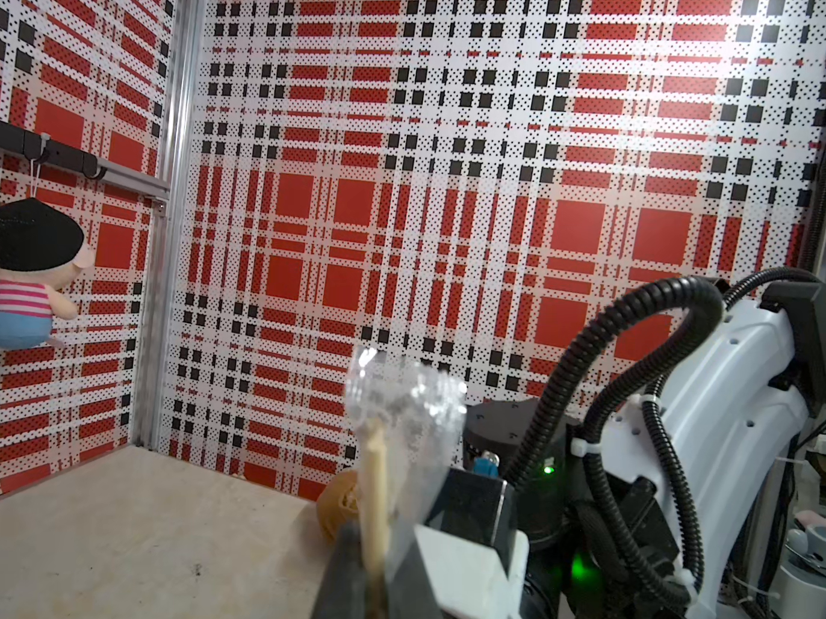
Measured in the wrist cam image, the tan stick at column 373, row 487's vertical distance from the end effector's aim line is 31 mm up.
